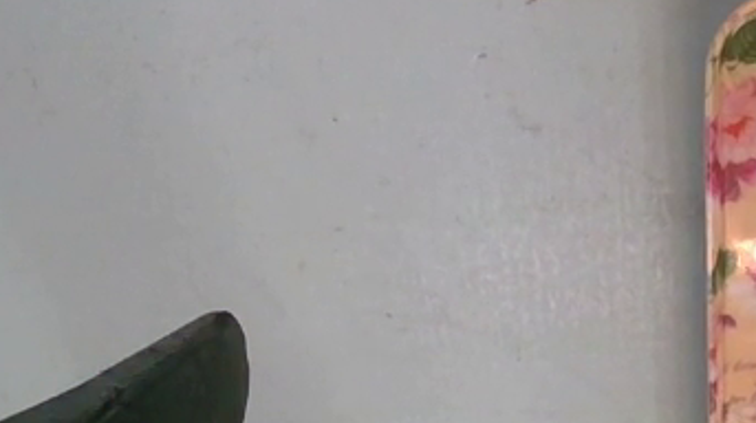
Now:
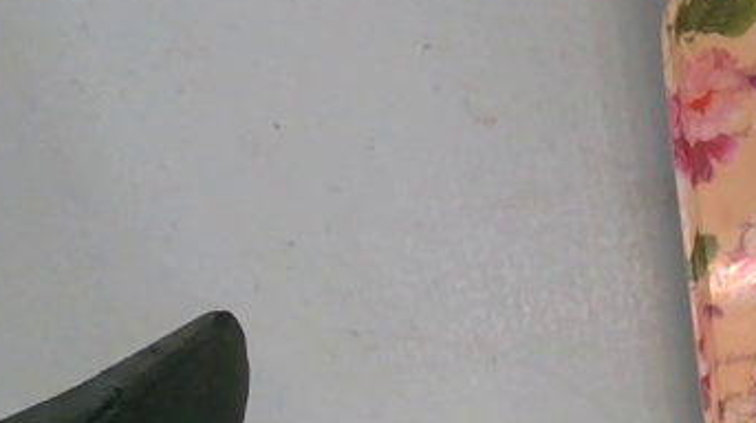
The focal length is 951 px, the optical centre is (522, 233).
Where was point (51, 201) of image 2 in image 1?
[118, 173]
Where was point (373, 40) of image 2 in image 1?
[433, 46]
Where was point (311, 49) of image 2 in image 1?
[374, 50]
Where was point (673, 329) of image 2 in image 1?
[687, 334]
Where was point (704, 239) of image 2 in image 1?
[725, 254]
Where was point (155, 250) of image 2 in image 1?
[211, 224]
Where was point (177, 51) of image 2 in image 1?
[247, 43]
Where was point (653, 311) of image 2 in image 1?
[670, 316]
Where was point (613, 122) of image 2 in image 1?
[651, 139]
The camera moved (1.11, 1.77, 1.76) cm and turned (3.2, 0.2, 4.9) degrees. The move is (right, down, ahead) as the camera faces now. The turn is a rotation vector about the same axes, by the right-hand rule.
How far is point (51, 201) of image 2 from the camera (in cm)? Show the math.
In image 1: (118, 173)
Lens distortion: small
Corrected for the turn = (118, 173) rotated by (-3.2, -0.2, -4.9) degrees = (113, 261)
Parallax in x = 113 - 51 = 62 px
Pixels from centre = 113 - 522 = -409 px
Depth = (focal length · move right - pixels from centre · move ahead) / parallax = (951 · 1.11 - (-409) · 1.76) / 62 = (1055.61 - (-719.84)) / 62 = 1775.45 / 62 = 28.6 cm
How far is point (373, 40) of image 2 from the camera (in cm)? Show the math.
In image 1: (433, 46)
Lens distortion: small
Corrected for the turn = (433, 46) rotated by (-3.2, -0.2, -4.9) degrees = (417, 109)
Parallax in y = 109 - 40 = 69 px
Pixels from centre = 109 - 233 = -124 px
Depth = (focal length · move down - pixels from centre · move ahead) / parallax = (951 · 1.77 - (-124) · 1.76) / 69 = (1683.27 - (-218.24)) / 69 = 1901.51 / 69 = 27.6 cm
